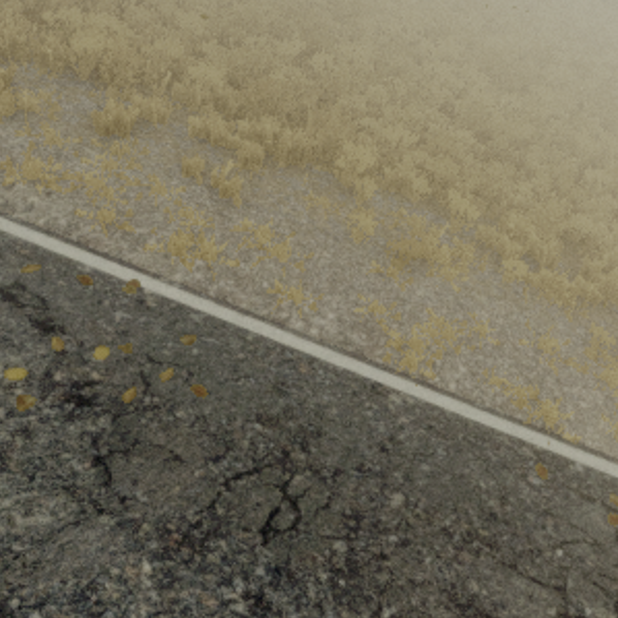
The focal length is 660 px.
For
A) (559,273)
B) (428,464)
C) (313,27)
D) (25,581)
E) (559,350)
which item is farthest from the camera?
(313,27)

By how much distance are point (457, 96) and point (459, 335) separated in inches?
263

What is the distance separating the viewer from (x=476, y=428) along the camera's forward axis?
20.8 feet

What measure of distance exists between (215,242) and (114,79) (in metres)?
3.43

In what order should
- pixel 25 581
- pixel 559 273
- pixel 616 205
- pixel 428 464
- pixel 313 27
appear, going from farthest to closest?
pixel 313 27, pixel 616 205, pixel 559 273, pixel 428 464, pixel 25 581

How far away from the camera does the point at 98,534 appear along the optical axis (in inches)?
193

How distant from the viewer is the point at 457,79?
40.6ft

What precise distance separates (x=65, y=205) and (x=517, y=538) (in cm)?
548

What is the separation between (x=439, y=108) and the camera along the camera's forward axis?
11675 millimetres

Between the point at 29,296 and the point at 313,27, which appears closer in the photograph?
the point at 29,296

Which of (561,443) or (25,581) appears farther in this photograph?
(561,443)

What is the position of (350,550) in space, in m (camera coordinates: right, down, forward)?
(0.34, 1.68, 5.21)

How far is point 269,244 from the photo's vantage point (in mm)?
7667

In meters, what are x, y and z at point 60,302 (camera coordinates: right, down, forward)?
(-2.12, -0.13, 6.23)

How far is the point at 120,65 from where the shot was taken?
30.0ft

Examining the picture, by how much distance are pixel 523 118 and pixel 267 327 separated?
712 centimetres

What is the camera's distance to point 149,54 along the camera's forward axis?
31.6ft

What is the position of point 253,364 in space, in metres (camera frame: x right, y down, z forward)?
(-0.46, 0.44, 6.25)

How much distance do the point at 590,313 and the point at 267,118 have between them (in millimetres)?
5097

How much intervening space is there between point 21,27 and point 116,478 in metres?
6.90

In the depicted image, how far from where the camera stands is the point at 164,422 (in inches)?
221

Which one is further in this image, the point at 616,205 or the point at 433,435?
the point at 616,205

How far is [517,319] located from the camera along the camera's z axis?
7847 mm
